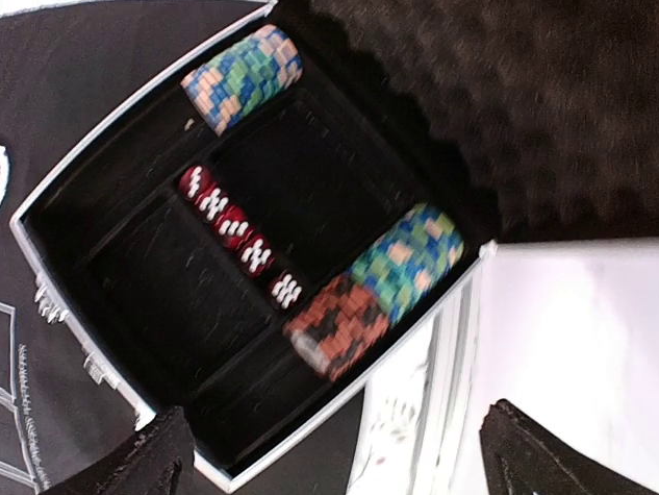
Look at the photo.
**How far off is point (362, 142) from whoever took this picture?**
Roughly 19.3 cm from the viewpoint.

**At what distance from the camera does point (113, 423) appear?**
Maybe 19.2 cm.

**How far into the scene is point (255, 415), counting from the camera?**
Approximately 17.9 cm.

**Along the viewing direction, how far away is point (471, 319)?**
The depth is 23.0 cm.

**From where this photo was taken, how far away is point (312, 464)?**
Point (312, 464) sits about 20.7 cm away.

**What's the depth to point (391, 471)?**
Around 21.6 cm.

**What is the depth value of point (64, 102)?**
The depth is 19.5 cm.

